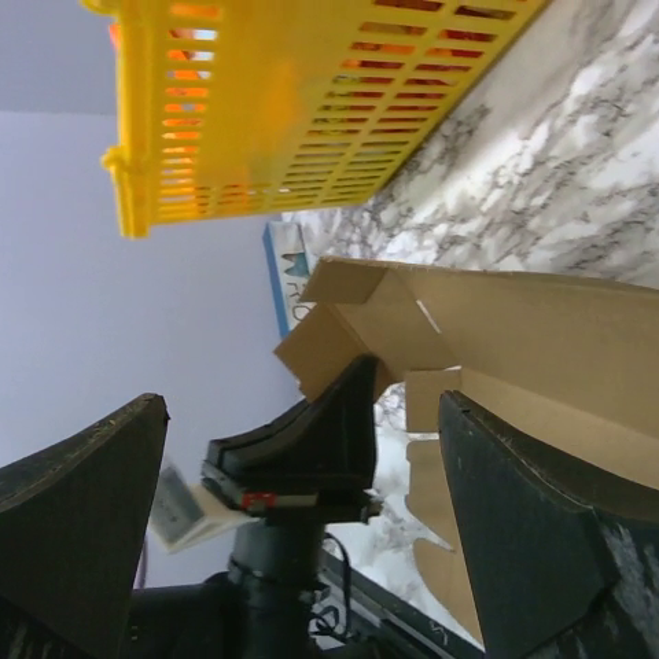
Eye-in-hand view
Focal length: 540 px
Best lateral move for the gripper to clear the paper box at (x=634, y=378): left.
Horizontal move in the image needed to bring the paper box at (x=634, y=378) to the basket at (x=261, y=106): left.
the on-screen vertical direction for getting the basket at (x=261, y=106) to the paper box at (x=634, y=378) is down
